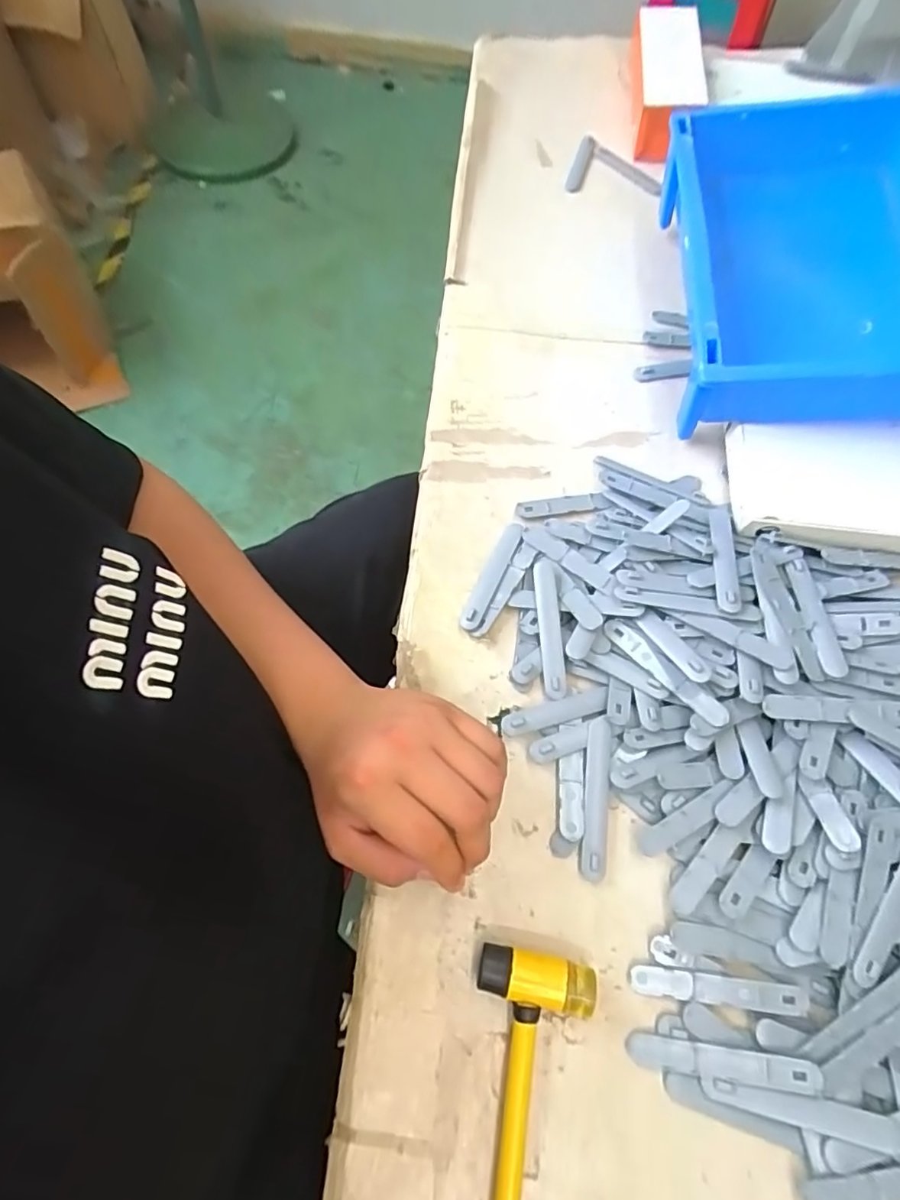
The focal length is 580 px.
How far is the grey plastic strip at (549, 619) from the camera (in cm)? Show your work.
Endpoints: (543, 557), (556, 699)
Actual span ≈ 9.9 cm
Span in the image = √((556 - 543)² + (699 - 557)²) = 143 px
Depth = focal length · actual span / span in the image = 580 · 9.9 / 143 = 40.2 cm
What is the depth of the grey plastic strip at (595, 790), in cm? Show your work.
Endpoints: (601, 717), (591, 882)
Actual span ≈ 10.4 cm
Span in the image = √((601 - 591)² + (882 - 717)²) = 165 px
Depth = focal length · actual span / span in the image = 580 · 10.4 / 165 = 36.6 cm
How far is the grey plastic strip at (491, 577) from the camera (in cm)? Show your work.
Endpoints: (518, 523), (464, 630)
Actual span ≈ 8.8 cm
Span in the image = √((518 - 464)² + (630 - 523)²) = 120 px
Depth = focal length · actual span / span in the image = 580 · 8.8 / 120 = 42.5 cm
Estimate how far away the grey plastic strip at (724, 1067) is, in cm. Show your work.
Endpoints: (626, 1046), (823, 1081)
Actual span ≈ 10.7 cm
Span in the image = √((823 - 626)² + (1081 - 1046)²) = 200 px
Depth = focal length · actual span / span in the image = 580 · 10.7 / 200 = 31.0 cm
